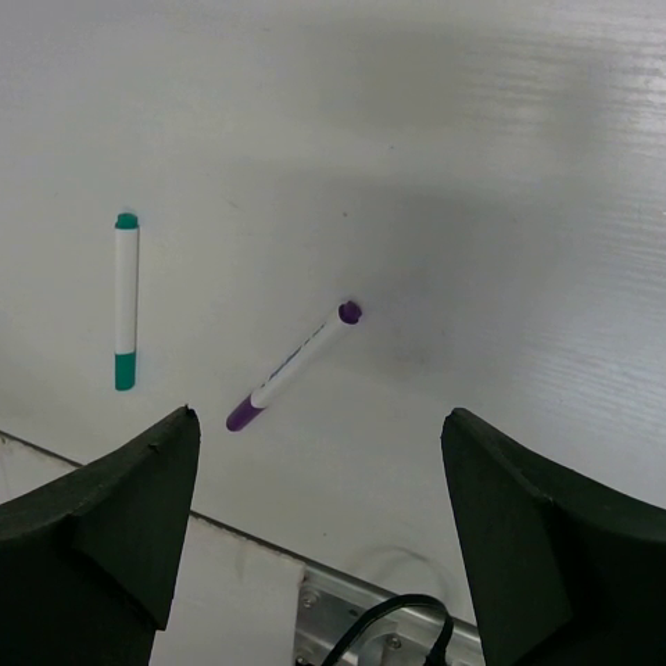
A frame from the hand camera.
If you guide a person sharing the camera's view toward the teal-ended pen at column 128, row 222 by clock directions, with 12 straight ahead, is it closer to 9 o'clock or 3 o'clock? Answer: 9 o'clock
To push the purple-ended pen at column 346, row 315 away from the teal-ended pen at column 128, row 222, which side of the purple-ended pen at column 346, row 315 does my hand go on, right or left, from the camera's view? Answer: Left
